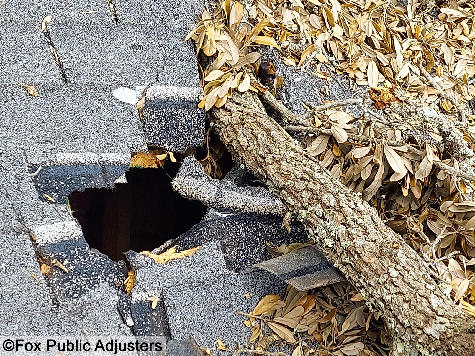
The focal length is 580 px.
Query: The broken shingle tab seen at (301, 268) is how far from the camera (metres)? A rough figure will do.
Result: 1.2
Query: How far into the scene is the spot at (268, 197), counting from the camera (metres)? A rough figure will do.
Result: 1.2
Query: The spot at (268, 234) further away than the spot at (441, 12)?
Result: No.
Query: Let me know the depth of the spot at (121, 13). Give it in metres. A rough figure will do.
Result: 1.3
